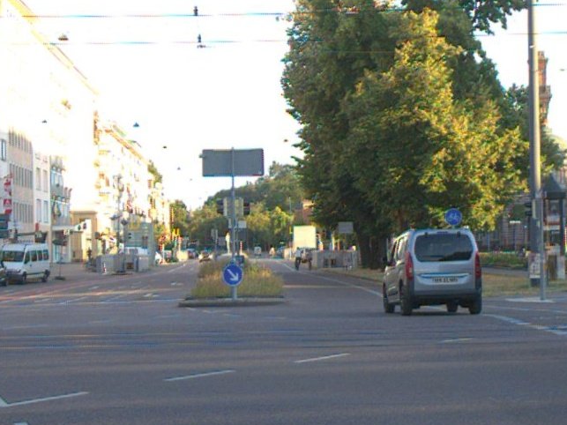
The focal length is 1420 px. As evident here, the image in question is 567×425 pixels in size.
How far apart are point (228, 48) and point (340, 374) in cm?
1339

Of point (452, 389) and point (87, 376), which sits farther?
point (87, 376)

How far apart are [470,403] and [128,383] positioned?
4208 millimetres

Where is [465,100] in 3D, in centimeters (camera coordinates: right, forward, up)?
(884, 6947, 521)

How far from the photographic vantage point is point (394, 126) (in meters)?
60.0

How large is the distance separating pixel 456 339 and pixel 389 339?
1.24 meters

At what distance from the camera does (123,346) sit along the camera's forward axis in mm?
23728

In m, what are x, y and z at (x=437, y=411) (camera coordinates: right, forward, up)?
(1.52, 14.07, -1.87)

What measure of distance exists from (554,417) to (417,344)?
884 cm

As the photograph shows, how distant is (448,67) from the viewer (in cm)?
6388

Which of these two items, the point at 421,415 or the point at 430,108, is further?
the point at 430,108

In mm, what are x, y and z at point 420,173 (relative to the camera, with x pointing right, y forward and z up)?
(5526, 57796, 1513)

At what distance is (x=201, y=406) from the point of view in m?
14.5

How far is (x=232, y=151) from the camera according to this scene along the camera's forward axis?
46215 mm

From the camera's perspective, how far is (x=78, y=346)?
23970 millimetres

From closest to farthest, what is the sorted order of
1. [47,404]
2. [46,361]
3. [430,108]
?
[47,404] → [46,361] → [430,108]

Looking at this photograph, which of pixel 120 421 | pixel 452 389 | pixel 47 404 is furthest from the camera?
pixel 452 389

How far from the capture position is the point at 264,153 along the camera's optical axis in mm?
46287

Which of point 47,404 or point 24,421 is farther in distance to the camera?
point 47,404

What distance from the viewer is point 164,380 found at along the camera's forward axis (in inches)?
681

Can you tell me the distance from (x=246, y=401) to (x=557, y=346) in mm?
7891

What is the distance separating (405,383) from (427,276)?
1440 cm

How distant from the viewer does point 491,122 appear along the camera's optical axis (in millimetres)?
60930
